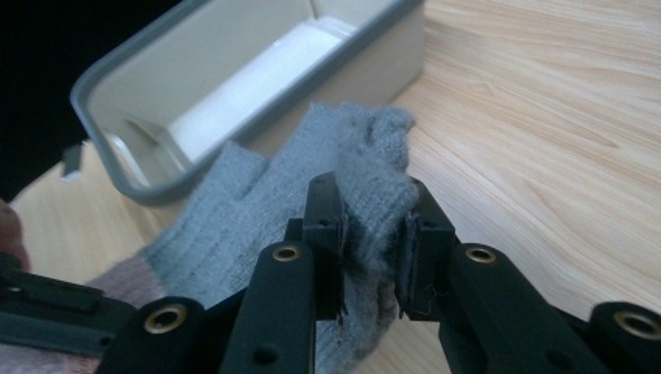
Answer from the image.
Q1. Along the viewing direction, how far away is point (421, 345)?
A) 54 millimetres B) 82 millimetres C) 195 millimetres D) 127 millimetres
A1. C

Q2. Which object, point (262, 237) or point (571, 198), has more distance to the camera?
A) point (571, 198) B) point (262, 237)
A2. A

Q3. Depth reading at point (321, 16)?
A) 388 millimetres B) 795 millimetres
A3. A

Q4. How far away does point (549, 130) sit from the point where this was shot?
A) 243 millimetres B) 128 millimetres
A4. A

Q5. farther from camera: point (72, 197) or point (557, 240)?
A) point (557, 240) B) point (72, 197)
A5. B

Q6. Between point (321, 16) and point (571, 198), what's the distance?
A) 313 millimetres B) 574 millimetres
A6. A

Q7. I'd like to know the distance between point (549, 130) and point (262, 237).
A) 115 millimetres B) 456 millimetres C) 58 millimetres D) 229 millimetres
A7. D

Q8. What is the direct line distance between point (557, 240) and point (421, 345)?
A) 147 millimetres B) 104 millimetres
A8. B

